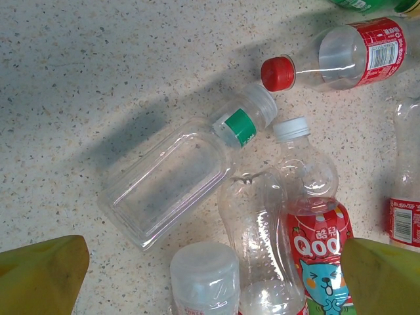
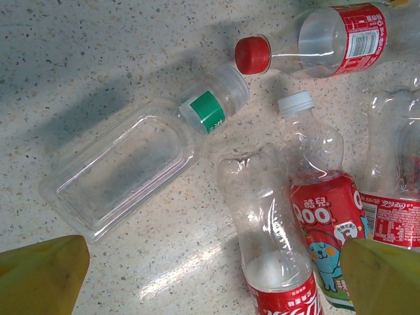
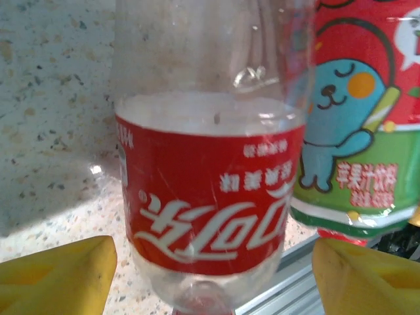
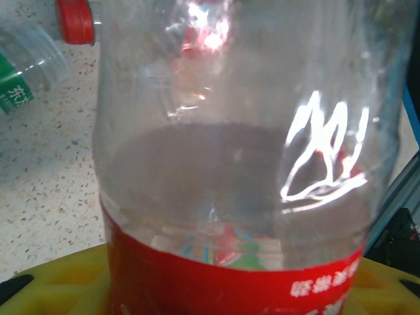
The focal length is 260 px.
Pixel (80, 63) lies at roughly 207 mm from the camera.
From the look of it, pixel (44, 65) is 155 mm from the camera.
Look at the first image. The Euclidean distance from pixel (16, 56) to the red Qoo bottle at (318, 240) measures 297 mm.
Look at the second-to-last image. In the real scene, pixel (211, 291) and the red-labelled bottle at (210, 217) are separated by 28 mm, point to point.
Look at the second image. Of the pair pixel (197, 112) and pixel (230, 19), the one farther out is pixel (230, 19).
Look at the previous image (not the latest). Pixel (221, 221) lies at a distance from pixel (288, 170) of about 24 mm.
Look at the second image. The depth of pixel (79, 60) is 204 mm.
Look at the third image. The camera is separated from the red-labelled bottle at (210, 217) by 67 mm.
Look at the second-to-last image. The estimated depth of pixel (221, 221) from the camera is 68 mm.
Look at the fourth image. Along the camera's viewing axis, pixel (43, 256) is 178 mm out.
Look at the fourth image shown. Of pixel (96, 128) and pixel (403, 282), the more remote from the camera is pixel (96, 128).
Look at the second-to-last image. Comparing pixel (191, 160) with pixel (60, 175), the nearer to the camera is pixel (191, 160).
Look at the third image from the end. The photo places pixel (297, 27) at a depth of 221 mm.
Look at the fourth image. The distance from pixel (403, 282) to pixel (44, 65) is 195 mm.
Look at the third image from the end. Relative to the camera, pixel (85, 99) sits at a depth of 207 mm.
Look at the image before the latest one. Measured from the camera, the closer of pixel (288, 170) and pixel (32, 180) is pixel (288, 170).
